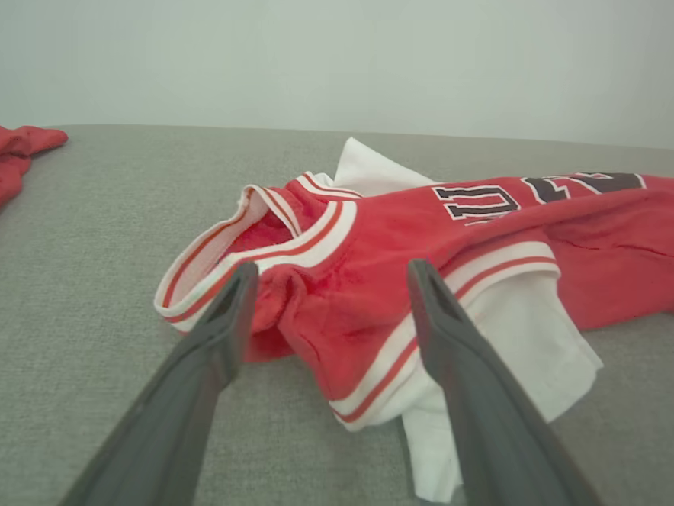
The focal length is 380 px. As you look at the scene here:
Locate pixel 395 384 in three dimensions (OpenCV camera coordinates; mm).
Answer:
(24, 53, 153)

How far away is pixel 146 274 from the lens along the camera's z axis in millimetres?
221

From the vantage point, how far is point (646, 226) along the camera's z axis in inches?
9.01

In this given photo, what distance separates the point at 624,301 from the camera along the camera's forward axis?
0.222 metres

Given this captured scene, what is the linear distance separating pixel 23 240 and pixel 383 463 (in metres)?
0.259

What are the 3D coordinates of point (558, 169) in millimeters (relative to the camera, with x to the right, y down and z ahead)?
(230, -87, 385)

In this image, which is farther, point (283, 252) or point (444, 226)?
point (444, 226)

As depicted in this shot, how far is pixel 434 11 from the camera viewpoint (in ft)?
1.747

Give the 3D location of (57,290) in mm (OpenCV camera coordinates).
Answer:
(-160, 22, 208)

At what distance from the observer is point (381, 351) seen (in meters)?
0.160

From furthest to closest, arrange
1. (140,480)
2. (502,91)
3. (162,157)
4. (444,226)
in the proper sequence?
1. (502,91)
2. (162,157)
3. (444,226)
4. (140,480)

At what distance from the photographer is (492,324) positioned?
0.186 m

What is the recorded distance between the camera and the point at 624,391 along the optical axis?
0.194 meters

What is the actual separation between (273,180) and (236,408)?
19.3 cm

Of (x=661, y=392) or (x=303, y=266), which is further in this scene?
(x=661, y=392)

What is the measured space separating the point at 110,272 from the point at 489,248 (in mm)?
218

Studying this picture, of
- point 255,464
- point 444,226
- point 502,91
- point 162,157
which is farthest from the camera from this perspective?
point 502,91

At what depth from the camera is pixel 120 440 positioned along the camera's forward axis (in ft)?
0.192

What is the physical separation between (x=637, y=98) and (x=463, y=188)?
0.647 m

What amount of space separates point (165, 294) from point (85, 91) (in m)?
0.539

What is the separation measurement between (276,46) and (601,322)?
1.739 feet

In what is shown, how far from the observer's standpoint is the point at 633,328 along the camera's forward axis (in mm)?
224
